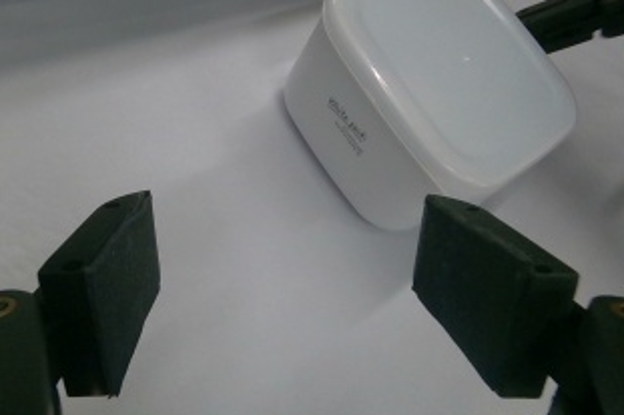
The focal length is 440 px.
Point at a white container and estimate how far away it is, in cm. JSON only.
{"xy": [432, 103], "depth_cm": 17.8}
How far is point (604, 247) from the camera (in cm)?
29.6
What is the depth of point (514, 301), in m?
0.08
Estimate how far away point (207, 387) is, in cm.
16.6
